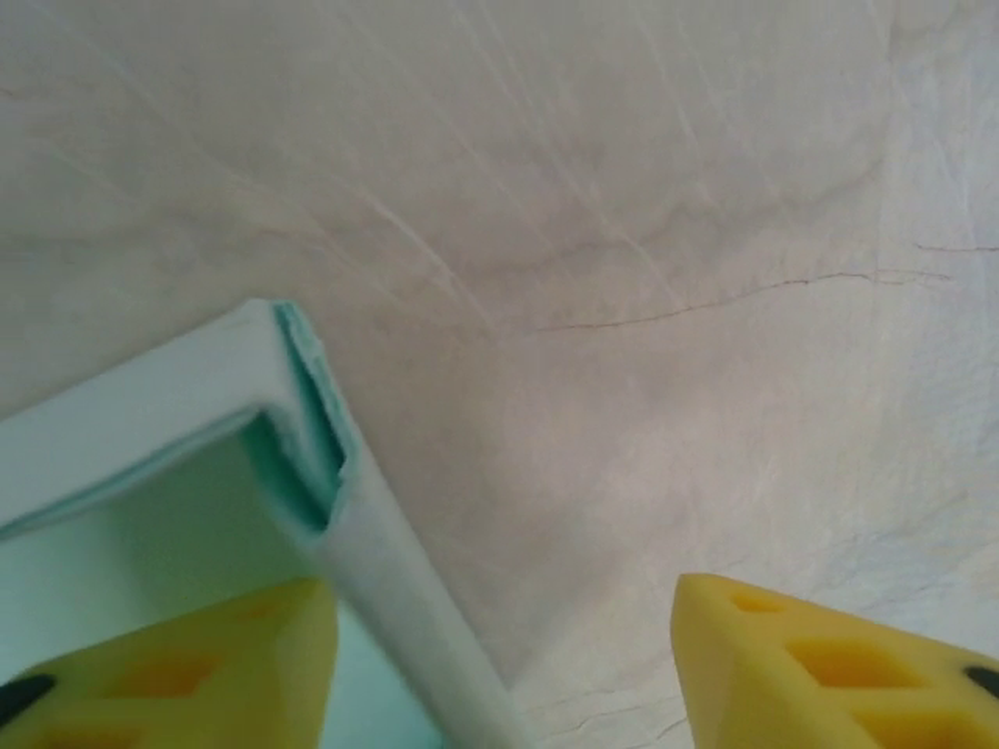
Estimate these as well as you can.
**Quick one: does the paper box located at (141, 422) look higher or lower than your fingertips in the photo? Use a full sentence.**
In the photo, the paper box located at (141, 422) appears higher than the fingertips.

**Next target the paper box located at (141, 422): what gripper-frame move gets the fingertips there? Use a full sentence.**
The end effector reaches the paper box located at (141, 422) with its fingertips after moving 4 cm to the left, 4 cm up and 0 cm back.

